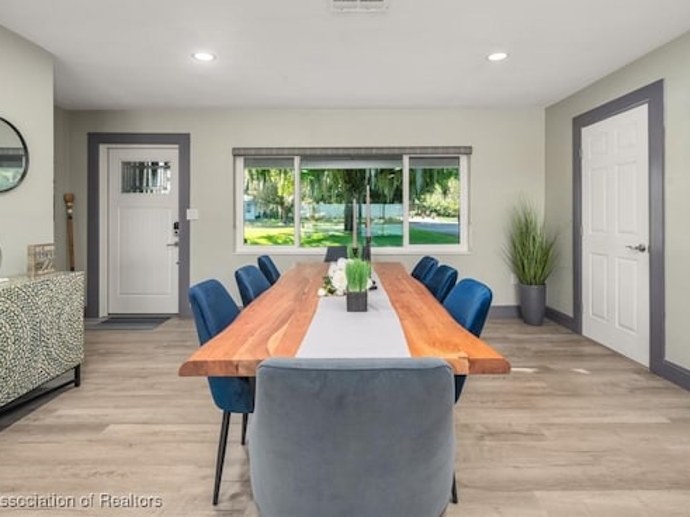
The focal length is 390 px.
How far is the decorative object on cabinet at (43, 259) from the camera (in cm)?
258.4
